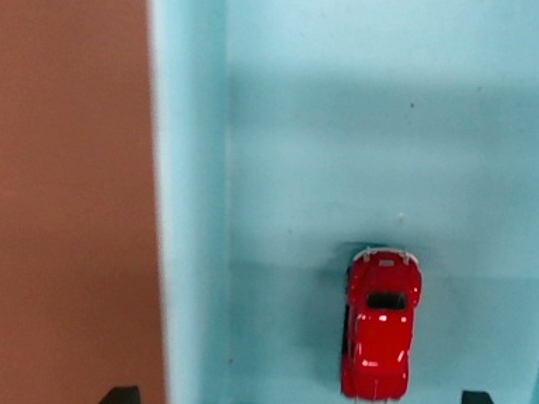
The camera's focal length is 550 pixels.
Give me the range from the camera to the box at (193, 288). Roughly 27.8 centimeters
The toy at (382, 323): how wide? Roughly 4.1 centimeters
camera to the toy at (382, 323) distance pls Roughly 32.0 centimeters
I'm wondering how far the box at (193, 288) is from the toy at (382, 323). Roughly 11.2 centimeters
